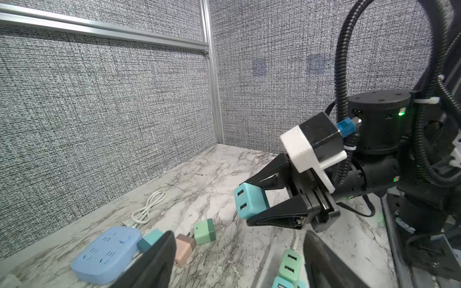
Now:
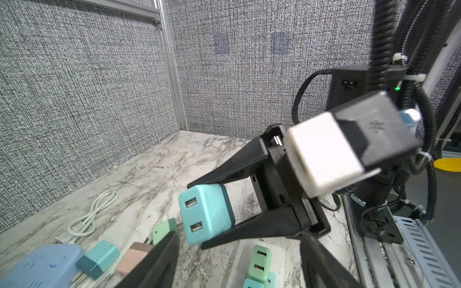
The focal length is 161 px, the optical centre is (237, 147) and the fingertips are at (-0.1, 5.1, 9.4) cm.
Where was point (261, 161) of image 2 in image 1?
[285, 167]
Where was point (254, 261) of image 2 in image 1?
[285, 263]
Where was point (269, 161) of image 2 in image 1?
[292, 169]
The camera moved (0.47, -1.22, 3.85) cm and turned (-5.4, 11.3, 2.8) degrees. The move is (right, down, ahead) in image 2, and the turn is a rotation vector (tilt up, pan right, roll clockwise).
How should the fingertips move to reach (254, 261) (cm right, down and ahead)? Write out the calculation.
Match in image 1: (285, 263)
Lens distortion: small
Without the rotation = (285, 263) rotated by (5.4, -11.3, -2.8) degrees = (255, 236)
Parallax in y = 236 - 261 = -25 px
Pixels from centre = 236 - 147 = 89 px
Depth = (focal length * move down - pixels from centre * move ahead) / parallax = (161 * (-1.22) - 89 * 3.85) / (-25) = (-196.42 - 342.65) / (-25) = -539.07 / (-25) = 21.6 cm
Right of the camera ~ 2.3 cm
Down from the camera ~ 14.3 cm
From the fingertips = (right, down, depth) - fingertips = (2.3, 14.3, 21.6) - (-0.1, 5.1, 9.4) = (2.4, 9.2, 12.2) cm
Would the fingertips close on that exact spot? no
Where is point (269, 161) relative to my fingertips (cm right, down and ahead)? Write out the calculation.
Match in image 1: (292, 169)
Lens distortion: small, but non-square pixels can throw off triangulation
Depth by eye ~ 15.2 cm
Right of the camera = (x - centre x) * depth / focal length = (269 - 237) * 15.2 / 161 = 3.0 cm
Down from the camera = (y - centre y) * depth / focal length = (161 - 147) * 15.2 / 161 = 1.3 cm
From the fingertips = (right, down, depth) - fingertips = (3.0, 1.3, 15.2) - (-0.1, 5.1, 9.4) = (3.1, -3.8, 5.8) cm
Would the fingertips close on that exact spot? no
